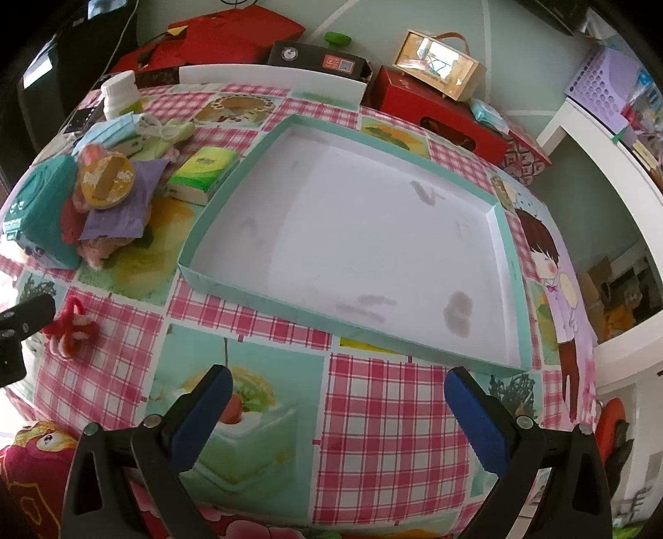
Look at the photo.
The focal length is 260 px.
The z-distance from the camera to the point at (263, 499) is 11 cm.
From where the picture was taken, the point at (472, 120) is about 43 cm away.
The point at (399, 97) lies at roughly 40 cm from the camera.
